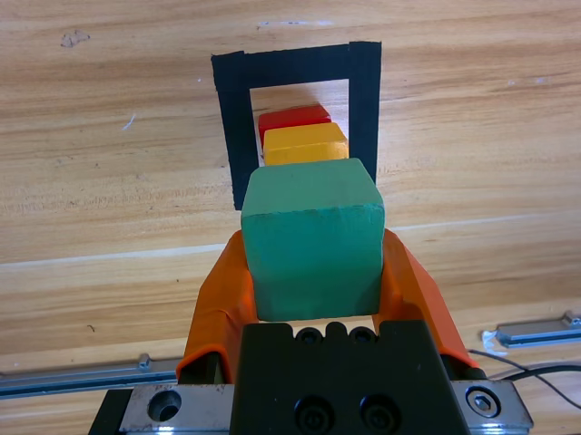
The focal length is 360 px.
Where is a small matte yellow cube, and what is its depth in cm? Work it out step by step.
Location: (315, 142)
Edge pixels: (263, 147), (346, 139)
Apparent span = √((346 - 263)² + (147 - 139)²) = 83 px
Real span ≈ 3.8 cm
Distance = focal length × real span / apparent span = 360 × 3.8 / 83 = 16.5 cm
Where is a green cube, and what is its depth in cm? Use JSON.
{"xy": [313, 217], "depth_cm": 9.7}
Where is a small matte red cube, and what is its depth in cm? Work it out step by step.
Location: (305, 115)
Edge pixels: (260, 132), (323, 107)
Apparent span = √((323 - 260)² + (132 - 107)²) = 68 px
Real span ≈ 4.3 cm
Distance = focal length × real span / apparent span = 360 × 4.3 / 68 = 22.8 cm
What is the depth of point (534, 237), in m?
0.286
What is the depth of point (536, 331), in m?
0.321
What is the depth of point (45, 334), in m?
0.302
